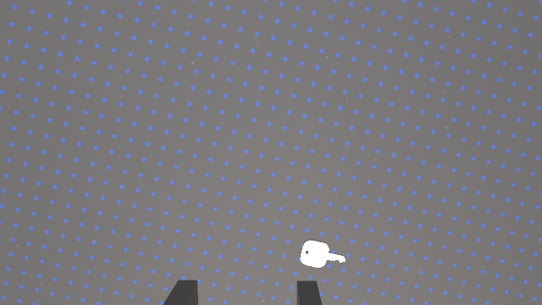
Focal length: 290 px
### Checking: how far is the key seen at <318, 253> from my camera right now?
I'd estimate 307 millimetres.

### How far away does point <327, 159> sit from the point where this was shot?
Depth: 300 millimetres.

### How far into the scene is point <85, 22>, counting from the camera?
Roughly 281 millimetres.

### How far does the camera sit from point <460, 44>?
The depth is 289 millimetres.

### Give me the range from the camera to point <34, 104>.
289 millimetres, roughly.

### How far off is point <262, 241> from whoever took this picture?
Depth: 308 millimetres.

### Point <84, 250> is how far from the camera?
Point <84, 250> sits about 306 millimetres away.

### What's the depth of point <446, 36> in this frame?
Its depth is about 288 millimetres.

